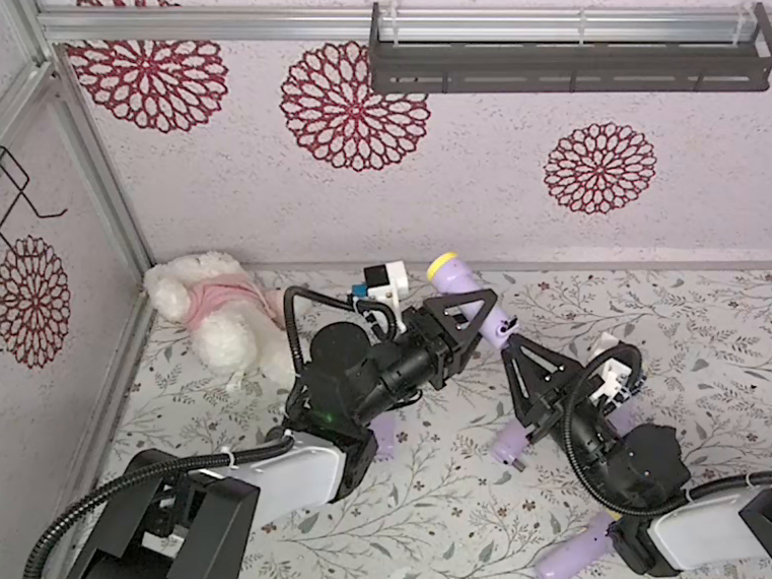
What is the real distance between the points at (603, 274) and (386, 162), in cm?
39.0
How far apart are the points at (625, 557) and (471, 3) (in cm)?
68.2
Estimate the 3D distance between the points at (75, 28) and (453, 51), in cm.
46.8
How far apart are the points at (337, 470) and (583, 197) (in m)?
0.675
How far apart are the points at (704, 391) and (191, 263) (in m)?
0.766
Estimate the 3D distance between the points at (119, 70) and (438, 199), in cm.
47.4
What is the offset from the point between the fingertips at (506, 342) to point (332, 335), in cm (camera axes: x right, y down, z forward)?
-16.9, -0.7, -11.3
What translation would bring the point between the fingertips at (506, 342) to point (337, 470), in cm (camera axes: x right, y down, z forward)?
-16.0, 11.6, -13.4
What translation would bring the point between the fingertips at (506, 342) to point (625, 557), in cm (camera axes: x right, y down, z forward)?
11.5, 21.4, -6.6
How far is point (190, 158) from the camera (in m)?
1.107
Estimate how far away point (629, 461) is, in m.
0.693
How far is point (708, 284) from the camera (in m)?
1.222
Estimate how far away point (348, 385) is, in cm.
70.0
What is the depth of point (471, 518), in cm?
95.5
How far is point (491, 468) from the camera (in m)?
1.003
